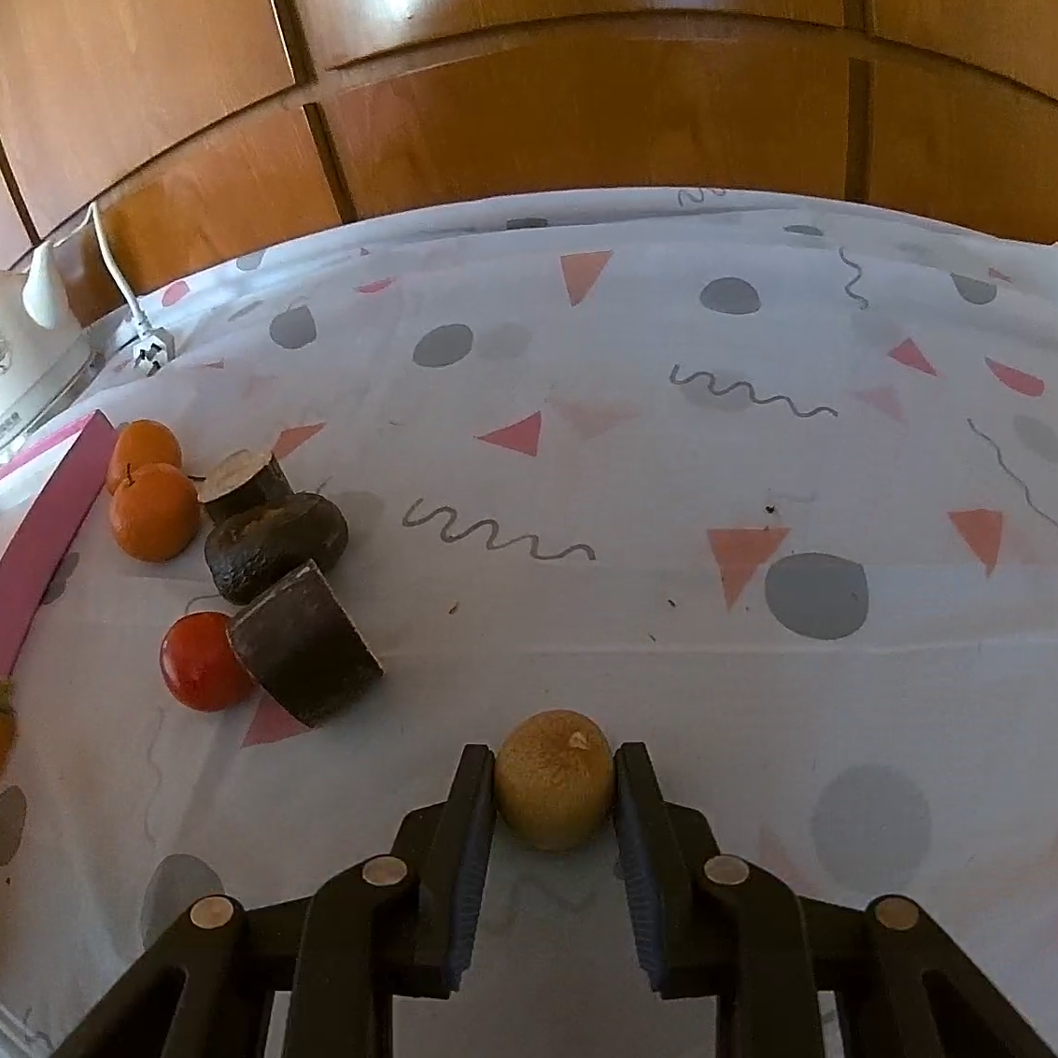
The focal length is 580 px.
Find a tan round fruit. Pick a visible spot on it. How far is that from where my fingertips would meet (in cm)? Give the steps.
Where the fingertips would meet: pixel (555, 766), depth ≈ 12.9 cm
Tan round fruit: pixel (555, 778), depth ≈ 10.7 cm
Ahead = object depth - fingertip depth = 10.7 - 12.9 = -2.2 cm
Right of the fingertips ≈ 0.0 cm
Down from the fingertips ≈ -0.4 cm
Total distance = √(ahead² + right² + down²) = √((-2.2)² + 0.0² + (-0.4)²) = 2.2 cm
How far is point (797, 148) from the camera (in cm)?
27.7
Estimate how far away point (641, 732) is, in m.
0.130
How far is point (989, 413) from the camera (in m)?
0.183
